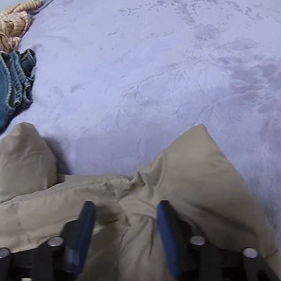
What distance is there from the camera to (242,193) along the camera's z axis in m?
0.100

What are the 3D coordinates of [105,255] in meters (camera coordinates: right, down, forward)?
(-0.024, 0.080, 0.109)

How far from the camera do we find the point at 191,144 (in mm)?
126

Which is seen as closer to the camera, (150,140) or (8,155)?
(8,155)

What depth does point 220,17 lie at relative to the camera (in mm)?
256

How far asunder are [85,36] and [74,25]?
10.9cm

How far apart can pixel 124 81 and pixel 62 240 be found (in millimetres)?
218

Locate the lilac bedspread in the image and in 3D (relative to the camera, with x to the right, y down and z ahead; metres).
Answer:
(190, 75), at (0.063, -0.081, 0.213)

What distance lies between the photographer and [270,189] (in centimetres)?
13.0

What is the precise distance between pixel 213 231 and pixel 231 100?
0.137 metres

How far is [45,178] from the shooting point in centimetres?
15.0

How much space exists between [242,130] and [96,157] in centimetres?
15.7

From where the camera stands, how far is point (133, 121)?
0.205m

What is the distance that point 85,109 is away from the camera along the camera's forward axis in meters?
0.241

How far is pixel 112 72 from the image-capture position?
264 mm

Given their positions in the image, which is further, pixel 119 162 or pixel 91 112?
pixel 91 112

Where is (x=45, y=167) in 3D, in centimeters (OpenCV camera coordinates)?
(-8.9, 2.4, 15.6)

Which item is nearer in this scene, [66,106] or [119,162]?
[119,162]
